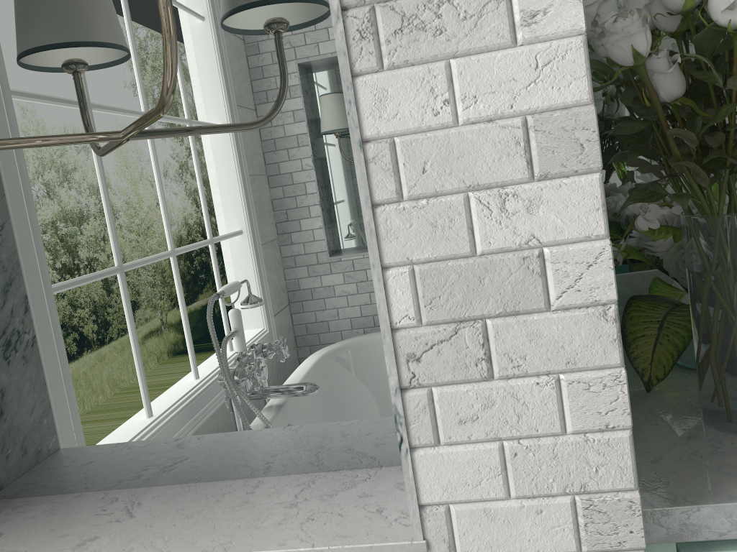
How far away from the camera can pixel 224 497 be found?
2.88ft

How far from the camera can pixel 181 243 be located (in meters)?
0.89

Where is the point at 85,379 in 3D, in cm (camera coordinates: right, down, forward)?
(-42, 19, 94)

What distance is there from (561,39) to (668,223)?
62cm

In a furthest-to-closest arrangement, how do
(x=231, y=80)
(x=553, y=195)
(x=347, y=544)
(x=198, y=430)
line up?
1. (x=198, y=430)
2. (x=231, y=80)
3. (x=347, y=544)
4. (x=553, y=195)

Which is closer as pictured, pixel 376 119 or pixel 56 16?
pixel 376 119

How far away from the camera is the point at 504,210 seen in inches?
25.4

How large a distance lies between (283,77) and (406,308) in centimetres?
37

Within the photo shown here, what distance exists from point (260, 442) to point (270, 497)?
0.08 metres

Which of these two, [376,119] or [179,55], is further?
[179,55]

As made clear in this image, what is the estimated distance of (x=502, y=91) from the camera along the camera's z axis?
2.07 ft

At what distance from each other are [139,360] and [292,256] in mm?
280

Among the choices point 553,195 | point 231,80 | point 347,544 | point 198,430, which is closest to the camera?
point 553,195

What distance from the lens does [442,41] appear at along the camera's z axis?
0.63 meters

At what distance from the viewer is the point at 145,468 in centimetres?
95

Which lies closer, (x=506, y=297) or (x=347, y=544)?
(x=506, y=297)

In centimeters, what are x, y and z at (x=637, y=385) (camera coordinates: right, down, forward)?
(47, 24, 110)

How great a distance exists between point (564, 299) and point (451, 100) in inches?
9.1

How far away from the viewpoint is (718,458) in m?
0.82

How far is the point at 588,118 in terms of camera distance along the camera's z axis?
2.04ft

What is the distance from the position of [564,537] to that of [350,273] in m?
0.41

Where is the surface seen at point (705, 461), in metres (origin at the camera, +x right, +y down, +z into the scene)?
(0.43, 0.27, 0.82)

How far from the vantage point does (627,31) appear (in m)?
0.73
